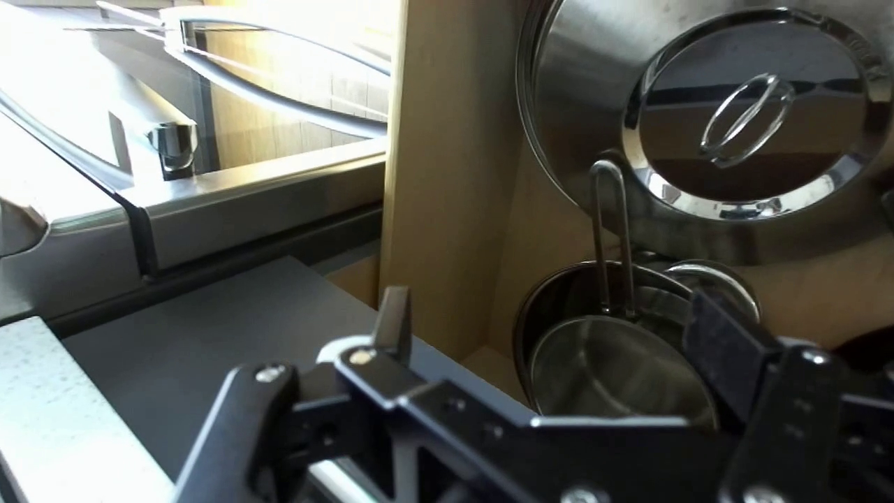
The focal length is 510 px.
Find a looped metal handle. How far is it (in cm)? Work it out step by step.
Location: (780, 89)
Opposite edges: (726, 98), (767, 139)
Size in pixels = sqrt((767 - 726)^2 + (139 - 98)^2) = 58 px
True size ≈ 4.0 cm
Distance from the camera = focal length * true size / size in pixels = 510 * 4.0 / 58 = 35.2 cm
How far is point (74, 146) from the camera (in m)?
0.39
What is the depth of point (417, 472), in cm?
9.8
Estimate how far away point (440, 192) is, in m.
0.47
